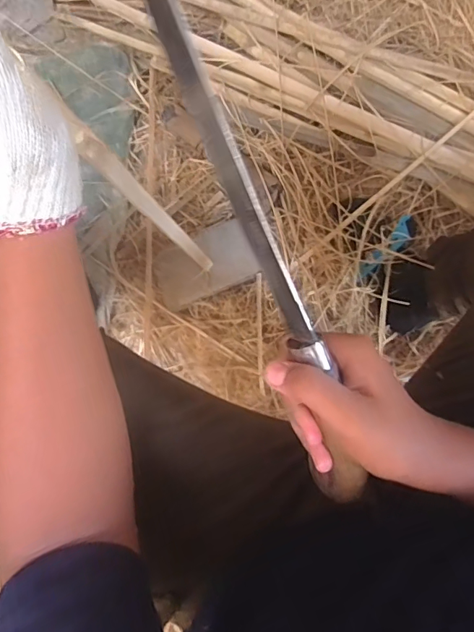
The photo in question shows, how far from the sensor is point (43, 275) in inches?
10.00

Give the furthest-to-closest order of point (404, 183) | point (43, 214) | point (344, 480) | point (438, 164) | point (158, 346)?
point (158, 346)
point (404, 183)
point (438, 164)
point (344, 480)
point (43, 214)

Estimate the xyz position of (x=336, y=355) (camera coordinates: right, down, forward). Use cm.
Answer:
(6.7, 2.4, 30.7)

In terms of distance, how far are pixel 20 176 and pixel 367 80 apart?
0.649 metres

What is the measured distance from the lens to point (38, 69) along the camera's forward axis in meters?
0.824

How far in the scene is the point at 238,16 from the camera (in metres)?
0.733

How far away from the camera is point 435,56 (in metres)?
0.672

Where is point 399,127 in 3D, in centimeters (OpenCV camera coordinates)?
(25.8, -29.9, 66.7)

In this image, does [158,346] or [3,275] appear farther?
[158,346]

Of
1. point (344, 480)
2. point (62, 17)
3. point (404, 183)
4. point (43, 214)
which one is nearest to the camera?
point (43, 214)

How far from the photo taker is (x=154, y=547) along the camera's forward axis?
0.398m

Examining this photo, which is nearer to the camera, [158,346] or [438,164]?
[438,164]

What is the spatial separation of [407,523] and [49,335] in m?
0.275

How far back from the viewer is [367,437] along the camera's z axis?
0.917ft

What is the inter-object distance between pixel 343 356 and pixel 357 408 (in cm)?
3.9

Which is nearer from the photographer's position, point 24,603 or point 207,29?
point 24,603

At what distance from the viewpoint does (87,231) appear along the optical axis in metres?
0.811

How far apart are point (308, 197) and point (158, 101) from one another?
34.9 centimetres

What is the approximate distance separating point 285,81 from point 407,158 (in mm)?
248

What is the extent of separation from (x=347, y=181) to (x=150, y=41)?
1.577 ft

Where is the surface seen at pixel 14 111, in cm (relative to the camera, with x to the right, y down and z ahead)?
(-9.8, -9.0, 19.2)

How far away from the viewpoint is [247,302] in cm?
78.1

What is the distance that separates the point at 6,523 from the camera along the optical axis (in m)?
0.286
